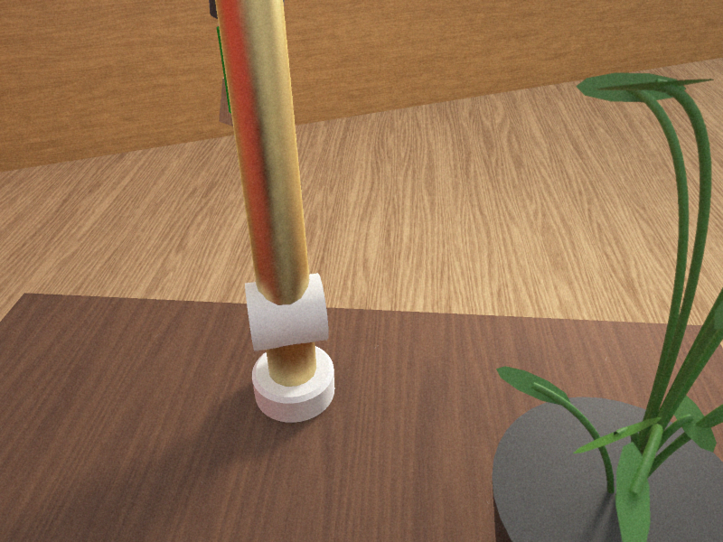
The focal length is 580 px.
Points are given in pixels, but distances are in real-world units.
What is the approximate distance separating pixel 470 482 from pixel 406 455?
5.9 cm

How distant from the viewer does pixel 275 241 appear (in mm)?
455

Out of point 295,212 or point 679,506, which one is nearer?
point 679,506

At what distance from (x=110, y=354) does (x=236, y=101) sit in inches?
13.43

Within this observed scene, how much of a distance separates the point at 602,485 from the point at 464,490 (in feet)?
0.54

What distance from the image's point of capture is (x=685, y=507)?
0.33 m

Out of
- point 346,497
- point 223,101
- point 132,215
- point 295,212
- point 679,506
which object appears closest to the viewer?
point 679,506

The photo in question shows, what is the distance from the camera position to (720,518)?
328mm

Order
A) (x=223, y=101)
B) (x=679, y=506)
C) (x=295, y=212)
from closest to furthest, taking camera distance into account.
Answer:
(x=679, y=506), (x=295, y=212), (x=223, y=101)

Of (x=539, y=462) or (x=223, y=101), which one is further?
(x=223, y=101)

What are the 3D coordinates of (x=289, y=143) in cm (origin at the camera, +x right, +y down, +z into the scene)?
(-5.3, -9.5, 43.1)

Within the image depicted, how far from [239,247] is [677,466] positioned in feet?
6.79

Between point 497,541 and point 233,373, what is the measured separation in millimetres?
322

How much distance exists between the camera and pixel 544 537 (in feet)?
1.05

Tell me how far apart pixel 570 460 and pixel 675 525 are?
2.47 inches

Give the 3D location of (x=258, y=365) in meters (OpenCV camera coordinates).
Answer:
(-0.098, 0.090, 0.556)

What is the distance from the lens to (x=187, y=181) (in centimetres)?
272.8

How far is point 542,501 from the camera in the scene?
1.105 feet

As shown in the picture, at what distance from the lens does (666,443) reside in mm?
368

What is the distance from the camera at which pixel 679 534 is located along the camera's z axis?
32.1 cm

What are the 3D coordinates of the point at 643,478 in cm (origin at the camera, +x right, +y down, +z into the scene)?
(9.8, 7.2, 20.2)

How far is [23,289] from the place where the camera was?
209.4cm

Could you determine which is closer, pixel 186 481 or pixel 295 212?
pixel 295 212
